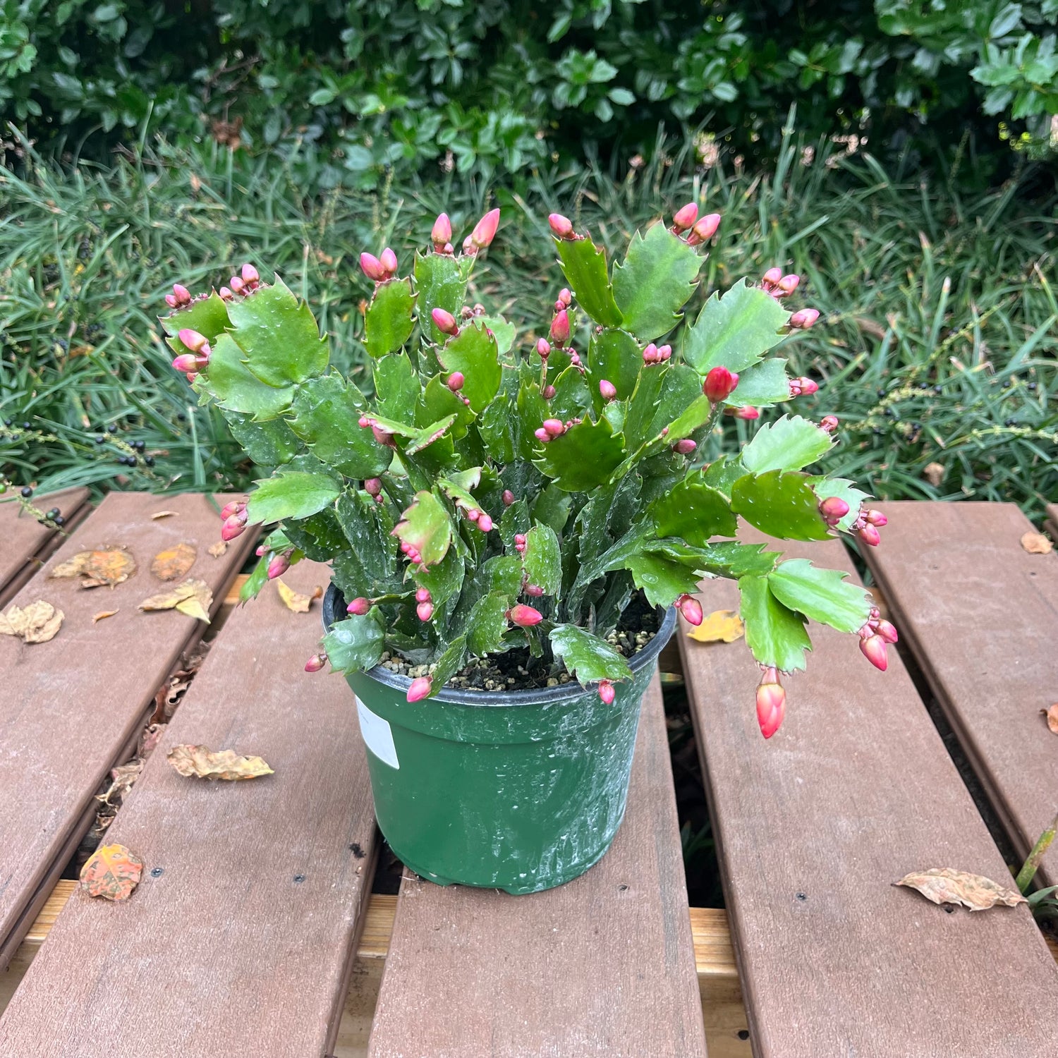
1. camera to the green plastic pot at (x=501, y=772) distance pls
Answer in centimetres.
56.3 centimetres
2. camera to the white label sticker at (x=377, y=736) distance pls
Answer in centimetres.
58.4 centimetres
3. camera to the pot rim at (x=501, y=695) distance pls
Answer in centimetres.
53.0 centimetres
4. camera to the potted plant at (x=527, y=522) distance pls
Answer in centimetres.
54.7 centimetres
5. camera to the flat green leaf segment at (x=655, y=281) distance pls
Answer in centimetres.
52.8 centimetres
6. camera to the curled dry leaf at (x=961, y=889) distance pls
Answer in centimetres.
60.9 centimetres
